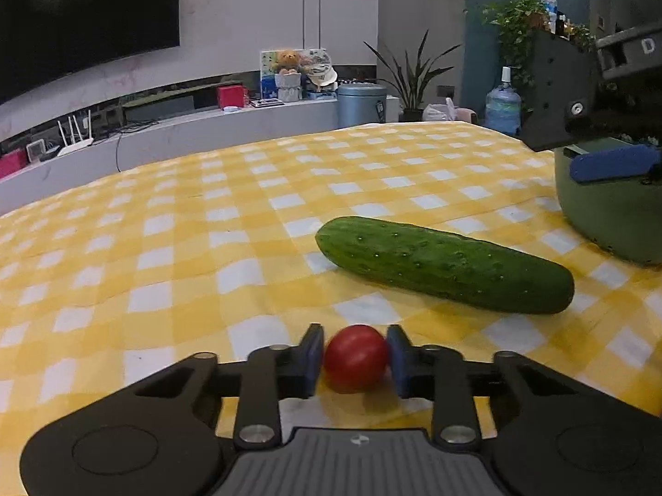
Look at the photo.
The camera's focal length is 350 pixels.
Operator: The small red tomato seen at [356, 355] is the target. Which way does the green bowl seen at [642, 225] have to move in the image to reach it, right or left? Answer in JSON.
Robot: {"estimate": "left"}
Operator: Which direction, right or left, gets the small red tomato seen at [356, 355] over to the cucumber? Answer in JSON.
Robot: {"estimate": "right"}
Operator: Would a robot that picked up the small red tomato seen at [356, 355] and carried it to the green bowl seen at [642, 225] need to move it farther from the camera or closer to the camera? Answer in JSON.
Robot: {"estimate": "farther"}
Operator: Please say whether the cucumber is too wide for gripper fingers that open to 20 mm. Answer in JSON.
Robot: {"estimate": true}
Operator: To be placed on the green bowl seen at [642, 225], does the small red tomato seen at [356, 355] have to go down or up in the frame? Answer in JSON.
Robot: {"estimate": "up"}
Operator: To get the cucumber onto the small red tomato seen at [356, 355], is the required image direction down or up? Answer in JSON.
Robot: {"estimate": "down"}
